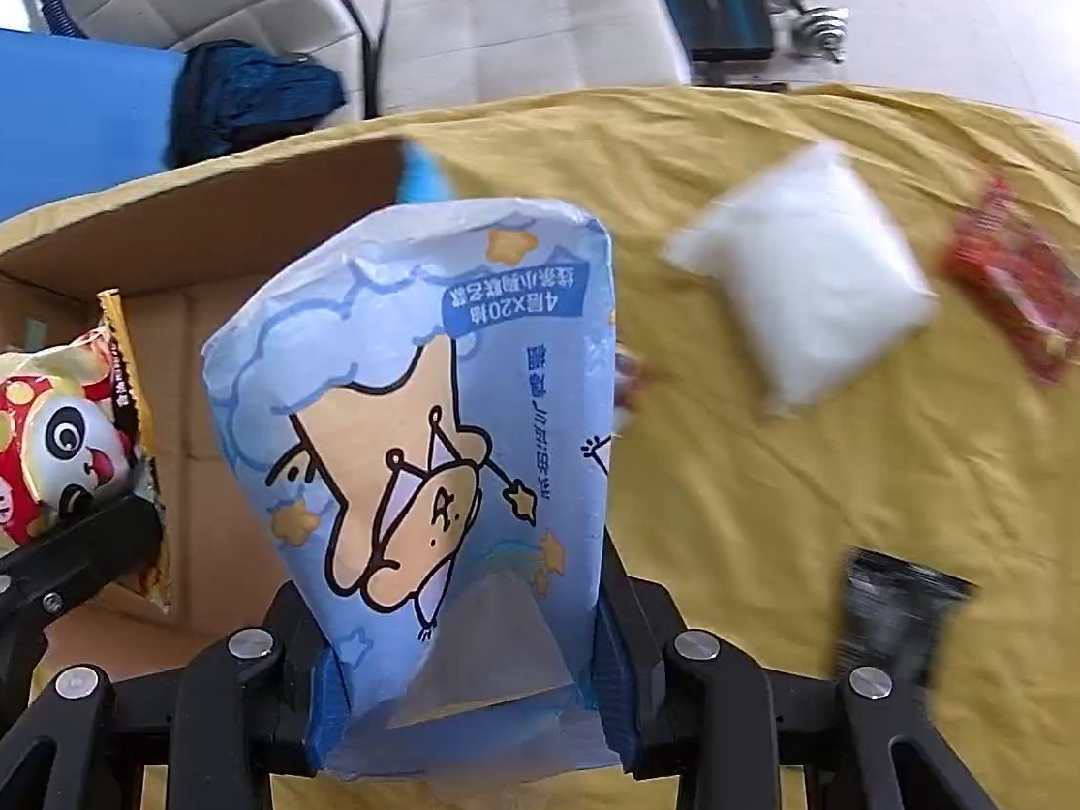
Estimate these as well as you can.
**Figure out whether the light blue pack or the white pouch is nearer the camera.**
The light blue pack

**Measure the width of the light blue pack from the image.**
5.7 cm

